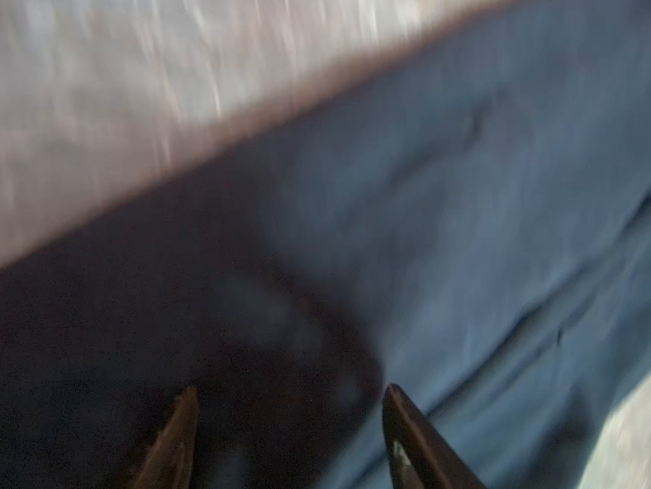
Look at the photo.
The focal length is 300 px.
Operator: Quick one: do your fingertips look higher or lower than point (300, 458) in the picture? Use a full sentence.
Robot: The fingertips are higher in the picture.
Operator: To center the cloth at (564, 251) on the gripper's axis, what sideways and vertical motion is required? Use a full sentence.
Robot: Aligning the claw with the cloth in the gripper's own frame takes 0.128 metres right and 0.018 metres up.
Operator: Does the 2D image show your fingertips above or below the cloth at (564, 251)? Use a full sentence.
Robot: The fingertips appear below the cloth at (564, 251) in the 2D image.
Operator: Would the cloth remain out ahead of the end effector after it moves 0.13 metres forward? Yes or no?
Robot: No
